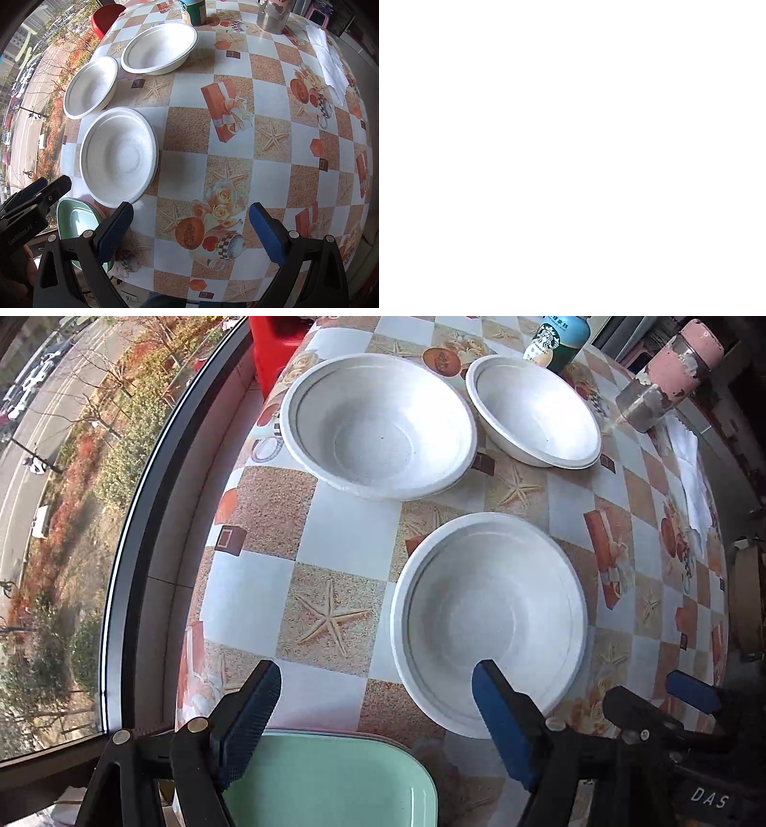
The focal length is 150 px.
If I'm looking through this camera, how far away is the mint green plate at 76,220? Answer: The z-distance from the camera to the mint green plate at 76,220 is 20.5 centimeters.
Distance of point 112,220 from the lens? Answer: The range from the camera to point 112,220 is 7.6 centimeters.
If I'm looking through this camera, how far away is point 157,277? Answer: Relative to the camera, point 157,277 sits at a depth of 18.5 centimeters.
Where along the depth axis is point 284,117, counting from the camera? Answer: Seen from the camera, point 284,117 lies at a depth of 18.4 centimeters.
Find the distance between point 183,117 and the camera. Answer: The estimated depth of point 183,117 from the camera is 20.2 centimeters.
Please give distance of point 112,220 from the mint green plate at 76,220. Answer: A straight line from point 112,220 to the mint green plate at 76,220 would be 23.5 centimeters long.
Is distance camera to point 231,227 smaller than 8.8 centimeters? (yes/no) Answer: No
